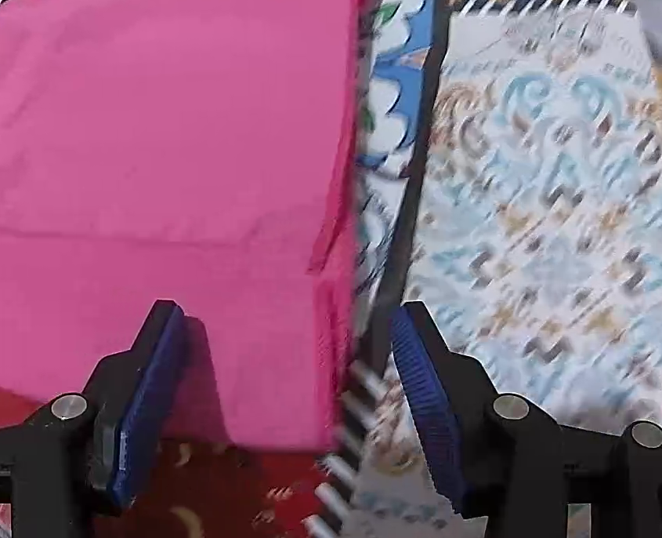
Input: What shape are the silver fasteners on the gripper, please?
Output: They look round.
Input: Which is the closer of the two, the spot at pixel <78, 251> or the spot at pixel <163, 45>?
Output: the spot at pixel <78, 251>
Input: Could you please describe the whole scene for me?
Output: A folded piece of plain pink fabric lies on the left, next to a pale textile with an ornate blue, brown and tan pattern and a dark border with white stripes. A dark red patterned surface shows along the bottom. Two black gripper fingers with blue inner pads reach in from the lower edge.
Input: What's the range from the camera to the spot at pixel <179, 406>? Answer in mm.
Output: 118 mm
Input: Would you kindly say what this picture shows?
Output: It shows a two-fingered gripper over a folded pink cloth and some patterned textiles.
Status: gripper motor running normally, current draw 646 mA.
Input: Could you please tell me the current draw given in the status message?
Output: The reported current draw is 646 mA.
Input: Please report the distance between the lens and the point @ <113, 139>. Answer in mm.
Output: 158 mm
